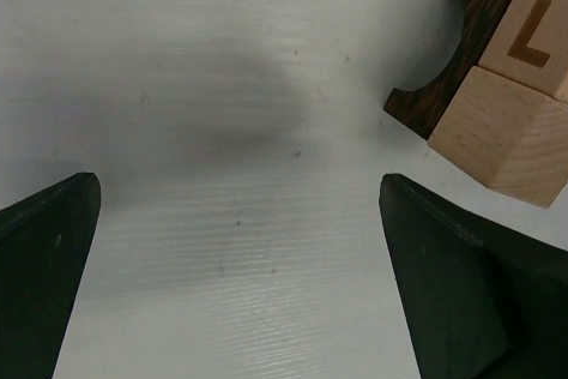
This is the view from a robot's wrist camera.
Operator: answer left or right: which way must the light tan block located at (x=520, y=142) move to be horizontally centred in the image?
Robot: Left
Operator: Tell me if the gripper is on the right or left side of the wood block tower as shown in the photo.
Robot: Left
Operator: Is the wood block tower down or up from the light tan block located at (x=520, y=142) as it appears in the image?
Robot: Up
